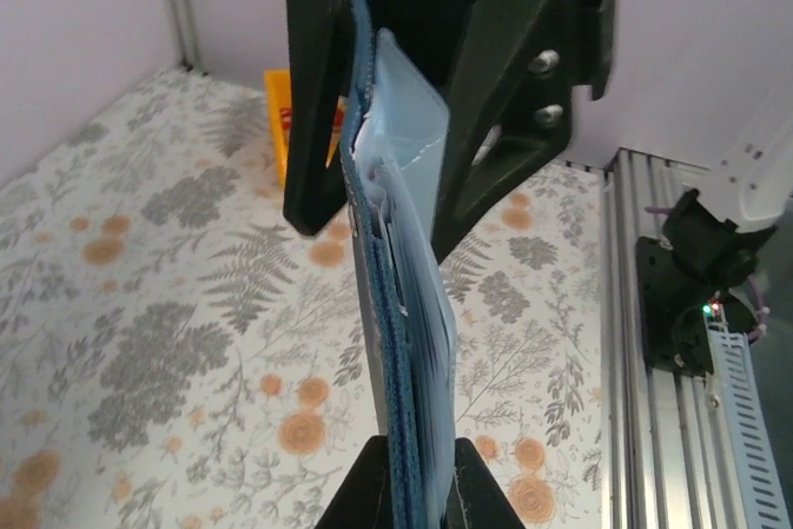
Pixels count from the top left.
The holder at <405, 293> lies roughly 37 millimetres from the fingertips.
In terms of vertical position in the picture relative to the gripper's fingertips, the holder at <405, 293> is further up.
